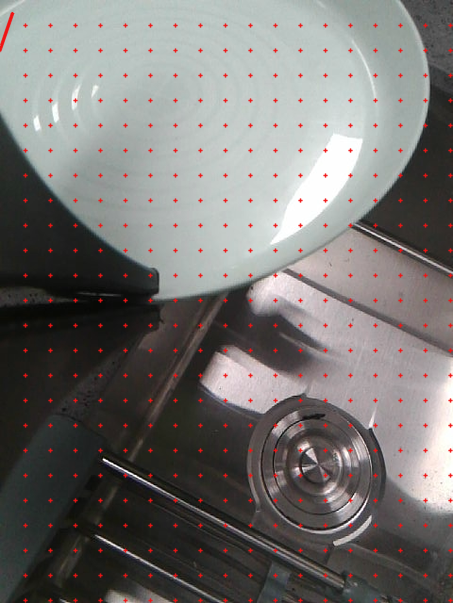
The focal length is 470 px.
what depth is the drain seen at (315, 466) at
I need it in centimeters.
45.7 centimeters
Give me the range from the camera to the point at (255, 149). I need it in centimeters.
17.2 centimeters
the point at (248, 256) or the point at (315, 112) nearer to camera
the point at (248, 256)
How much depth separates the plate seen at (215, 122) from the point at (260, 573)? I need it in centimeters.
23.4 centimeters
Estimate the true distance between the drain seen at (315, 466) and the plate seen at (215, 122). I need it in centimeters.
37.2 centimeters
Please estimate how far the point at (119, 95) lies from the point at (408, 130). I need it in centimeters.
10.6 centimeters
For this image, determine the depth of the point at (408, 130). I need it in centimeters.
16.2 centimeters
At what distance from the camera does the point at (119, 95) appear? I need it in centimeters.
17.8 centimeters
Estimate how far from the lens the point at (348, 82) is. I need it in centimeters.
18.6 centimeters
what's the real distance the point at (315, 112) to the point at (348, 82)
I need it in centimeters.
2.0 centimeters
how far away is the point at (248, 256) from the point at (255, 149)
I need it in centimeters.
4.4 centimeters
